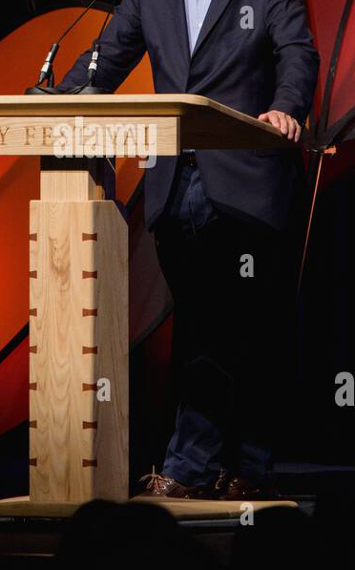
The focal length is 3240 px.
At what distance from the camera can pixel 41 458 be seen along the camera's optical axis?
628 cm

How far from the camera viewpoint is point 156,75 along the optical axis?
23.6ft

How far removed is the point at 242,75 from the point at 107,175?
497 millimetres

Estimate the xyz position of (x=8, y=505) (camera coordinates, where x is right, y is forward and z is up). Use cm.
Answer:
(-33, 629, -43)

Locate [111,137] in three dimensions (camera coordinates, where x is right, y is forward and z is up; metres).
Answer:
(-0.12, 6.02, 0.27)

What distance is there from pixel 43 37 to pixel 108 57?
139 centimetres

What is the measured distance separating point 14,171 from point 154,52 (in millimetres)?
1698

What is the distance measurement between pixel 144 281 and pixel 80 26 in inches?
28.6

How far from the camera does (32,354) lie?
627cm

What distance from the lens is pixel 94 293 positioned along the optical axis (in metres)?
6.22

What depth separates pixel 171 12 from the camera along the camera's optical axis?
7.15 m

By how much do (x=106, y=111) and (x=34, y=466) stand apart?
29.5 inches

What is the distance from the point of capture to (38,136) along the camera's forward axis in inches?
241

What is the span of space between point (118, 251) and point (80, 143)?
512 millimetres

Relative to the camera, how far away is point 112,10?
8745mm

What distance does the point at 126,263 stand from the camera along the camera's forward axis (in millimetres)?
6622

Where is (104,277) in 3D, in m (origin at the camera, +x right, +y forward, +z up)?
(-0.14, 6.35, 0.01)

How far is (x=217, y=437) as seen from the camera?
708cm
